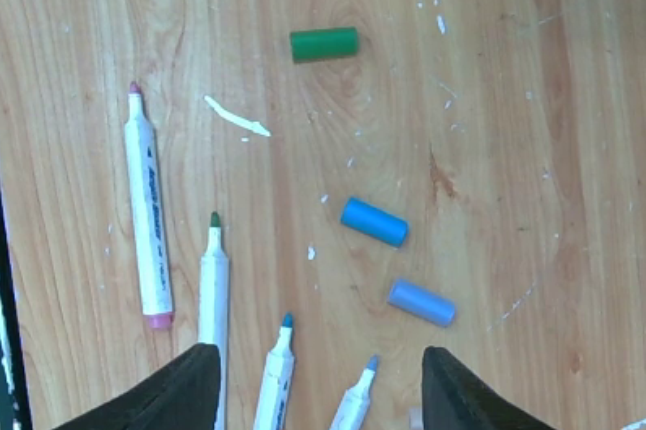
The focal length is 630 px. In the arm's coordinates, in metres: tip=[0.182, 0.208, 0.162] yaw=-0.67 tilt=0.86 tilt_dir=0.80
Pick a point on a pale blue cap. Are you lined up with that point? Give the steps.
Pale blue cap: pixel (419, 304)
Where the gripper would land if lowered vertically: (296, 317)
Error right in the image ≈ 0.057 m
Error up in the image ≈ 0.007 m
Image right, in the arm's axes = (cos(yaw), sin(yaw)) = (cos(-0.67), sin(-0.67)) = (0.784, -0.621)
Image up, in the arm's axes = (-sin(yaw), cos(yaw)) = (0.621, 0.784)
Move = error right × image right + error up × image up = 0.057 × (0.784, -0.621) + 0.007 × (0.621, 0.784) = (0.049, -0.030) m
Target = tip + move = (0.182, 0.208) + (0.049, -0.030) = (0.231, 0.178) m
Length of the move = √(0.049² + (-0.030)²) = 0.057 m
Lined up (within 0.02 m)? 0.057 ≥ 0.02, so no
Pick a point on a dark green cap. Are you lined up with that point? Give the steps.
Dark green cap: pixel (322, 43)
Where the gripper would land if lowered vertically: (296, 317)
Error right in the image ≈ 0.012 m
Error up in the image ≈ 0.127 m
Image right, in the arm's axes = (cos(yaw), sin(yaw)) = (cos(-0.67), sin(-0.67)) = (0.784, -0.621)
Image up, in the arm's axes = (-sin(yaw), cos(yaw)) = (0.621, 0.784)
Move = error right × image right + error up × image up = 0.012 × (0.784, -0.621) + 0.127 × (0.621, 0.784) = (0.088, 0.092) m
Target = tip + move = (0.182, 0.208) + (0.088, 0.092) = (0.270, 0.300) m
Length of the move = √(0.088² + 0.092²) = 0.127 m
Lined up (within 0.02 m)? 0.127 ≥ 0.02, so no
